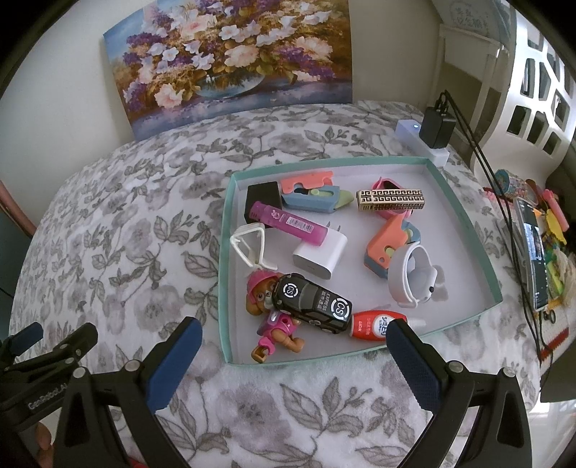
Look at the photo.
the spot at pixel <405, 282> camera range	0.17 m
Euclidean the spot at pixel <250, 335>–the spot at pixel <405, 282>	0.15 m
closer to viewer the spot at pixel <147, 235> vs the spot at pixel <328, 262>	the spot at pixel <328, 262>
